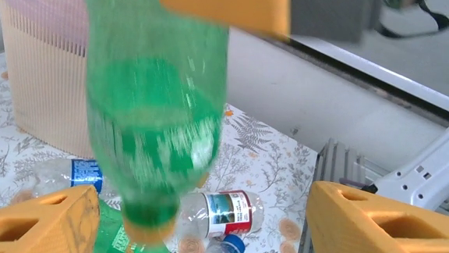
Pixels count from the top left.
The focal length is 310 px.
(1) What width must the gripper clear to close on the label at (229,208)?
Solution: About 6.2 cm.
(2) How far is the label at (229,208) from where the picture was taken?
Solution: Its depth is about 43.1 cm.
